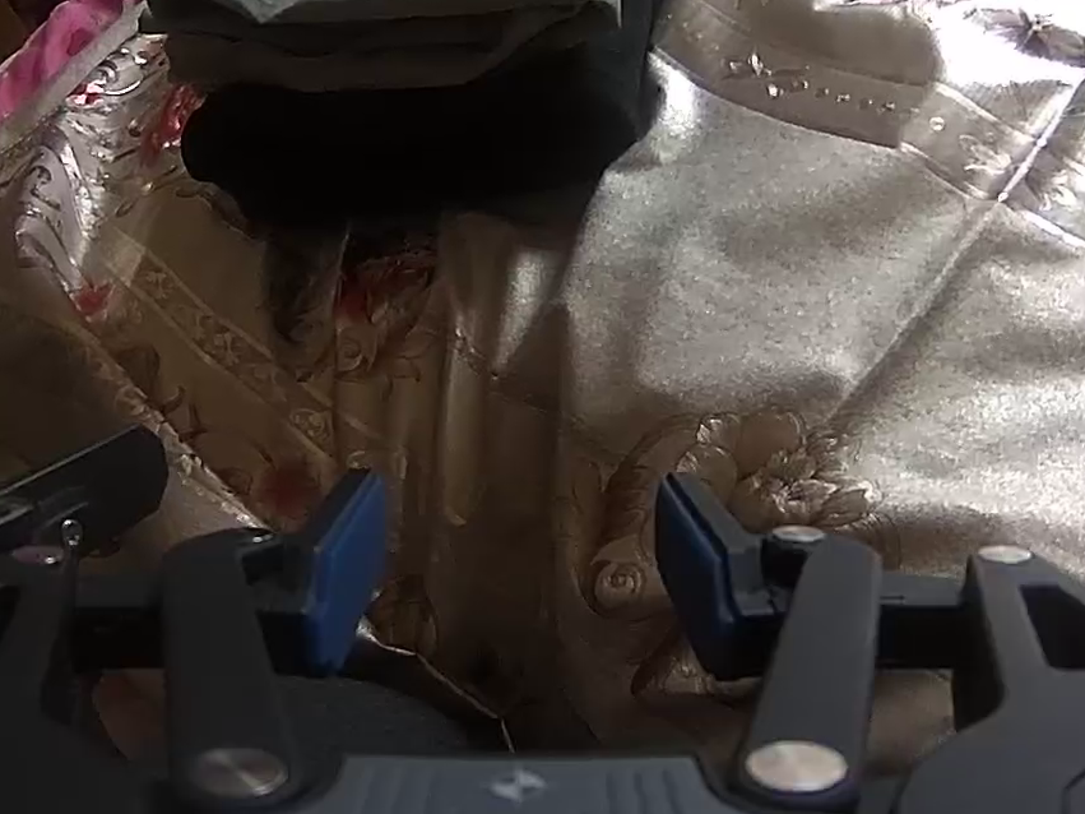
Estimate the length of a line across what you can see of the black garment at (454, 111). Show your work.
Actual size ≈ 20.1 cm
Opposite edges: (242, 210), (652, 20)
Apparent size = sqrt((652 - 242)^2 + (210 - 20)^2) = 452 px
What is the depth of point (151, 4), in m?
0.361
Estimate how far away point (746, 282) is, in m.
0.268
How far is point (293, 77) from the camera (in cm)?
36.2
